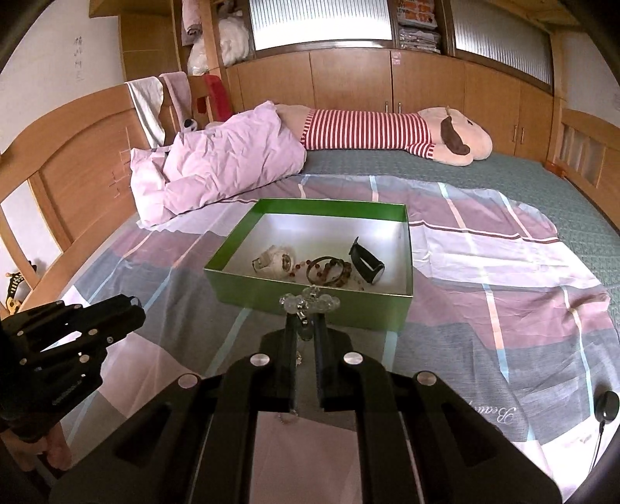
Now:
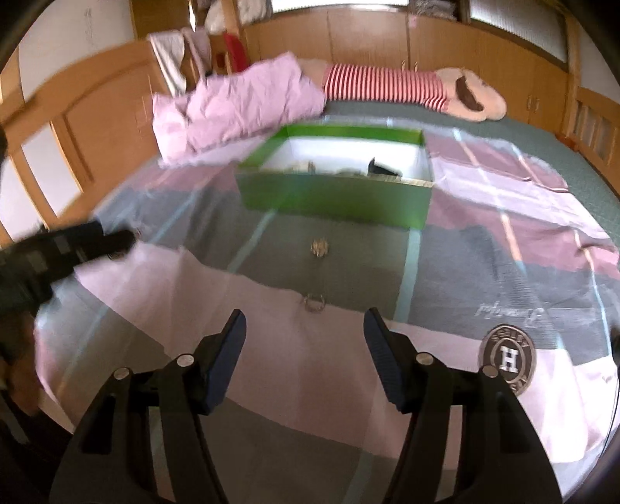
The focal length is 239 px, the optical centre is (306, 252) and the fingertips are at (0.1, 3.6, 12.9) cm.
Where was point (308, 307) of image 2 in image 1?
[283, 419]
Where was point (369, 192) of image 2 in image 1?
[346, 302]
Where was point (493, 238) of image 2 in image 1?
[474, 336]
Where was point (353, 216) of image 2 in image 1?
[328, 319]
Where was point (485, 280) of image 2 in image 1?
[461, 380]
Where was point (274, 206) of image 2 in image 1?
[248, 302]
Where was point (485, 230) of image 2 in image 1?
[466, 328]
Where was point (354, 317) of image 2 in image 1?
[327, 430]
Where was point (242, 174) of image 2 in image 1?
[212, 271]
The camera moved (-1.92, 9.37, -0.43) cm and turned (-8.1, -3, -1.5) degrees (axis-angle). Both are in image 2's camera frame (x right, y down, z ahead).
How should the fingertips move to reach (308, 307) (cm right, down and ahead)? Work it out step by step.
Same point in image 1: (283, 419)
Lens distortion: too large to triangulate
Estimated depth ≈ 24.0 cm
Right of the camera = (x - centre x) × depth / focal length = (308 - 306) × 24.0 / 239 = 0.2 cm
Down from the camera = (y - centre y) × depth / focal length = (307 - 252) × 24.0 / 239 = 5.5 cm
Offset = (right, down, depth) - fingertips = (0.2, 5.5, 24.0) - (0.1, 3.6, 12.9) = (0.1, 1.9, 11.1) cm
Between the fingers? no
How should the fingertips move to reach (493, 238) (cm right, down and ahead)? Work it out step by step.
Same point in image 1: (474, 336)
Lens distortion: too large to triangulate
Estimated depth ≈ 23.2 cm
Right of the camera ≈ 23.5 cm
Down from the camera ≈ -1.8 cm
Offset = (right, down, depth) - fingertips = (23.5, -1.8, 23.2) - (0.1, 3.6, 12.9) = (23.4, -5.4, 10.3) cm
Between the fingers? no
